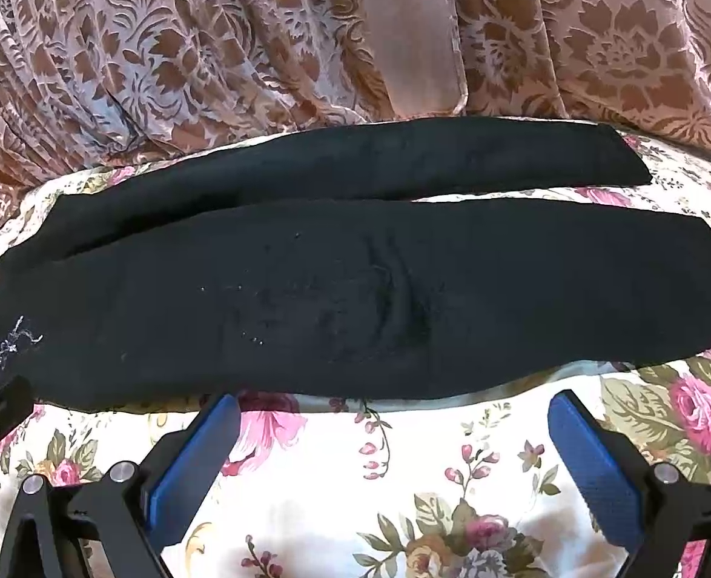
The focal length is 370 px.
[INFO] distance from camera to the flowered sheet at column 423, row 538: 126 mm.
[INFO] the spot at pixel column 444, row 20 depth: 351 mm.
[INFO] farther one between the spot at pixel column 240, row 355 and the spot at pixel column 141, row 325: The spot at pixel column 141, row 325.
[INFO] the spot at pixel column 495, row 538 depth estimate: 120 mm.
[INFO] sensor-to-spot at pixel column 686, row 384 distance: 148 mm.
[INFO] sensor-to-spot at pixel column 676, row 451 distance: 121 mm.
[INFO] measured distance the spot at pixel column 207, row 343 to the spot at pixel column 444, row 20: 425 mm.
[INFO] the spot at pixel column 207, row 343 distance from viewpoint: 214 mm.
